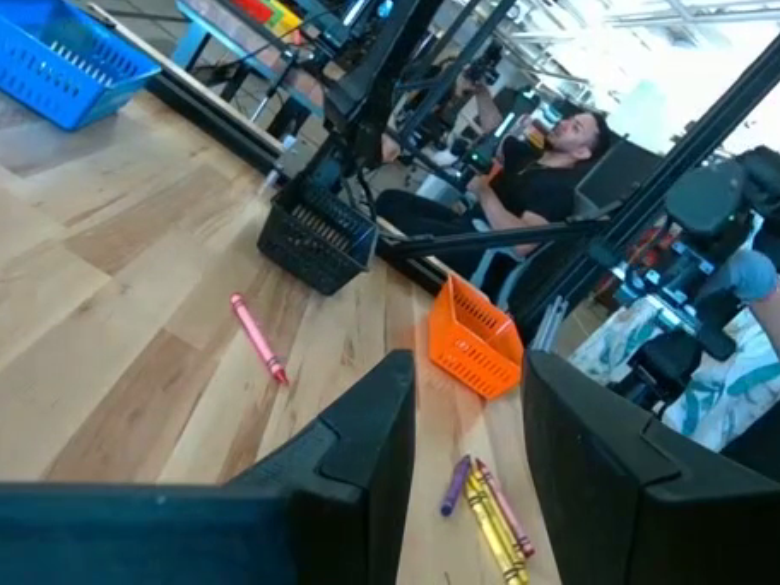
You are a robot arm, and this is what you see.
What's the fingertip-to-target distance if the target is the black basket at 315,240 (centimeters)? Around 43.7 centimeters to the black basket.
How far ahead, along the approach direction, is the red crayon at 271,360 from the gripper fingers (centimeters)? Estimated 27.0 centimeters.
From the jaws, how far left or right is the red crayon at 271,360 (centimeters)? Roughly 12.6 centimeters left.
